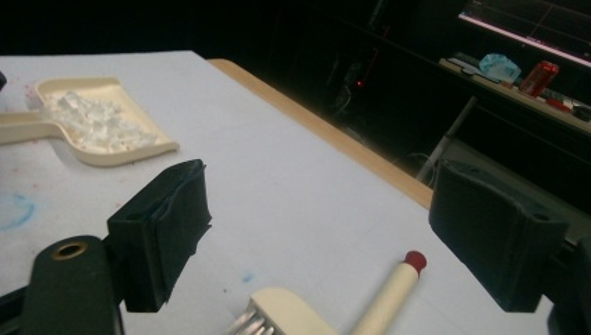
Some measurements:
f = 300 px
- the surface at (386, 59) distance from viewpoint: 189.8 centimetres
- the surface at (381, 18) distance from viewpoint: 188.6 centimetres
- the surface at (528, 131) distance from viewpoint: 135.8 centimetres
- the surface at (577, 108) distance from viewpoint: 102.1 centimetres
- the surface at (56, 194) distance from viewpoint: 27.0 centimetres
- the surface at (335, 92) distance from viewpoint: 196.1 centimetres
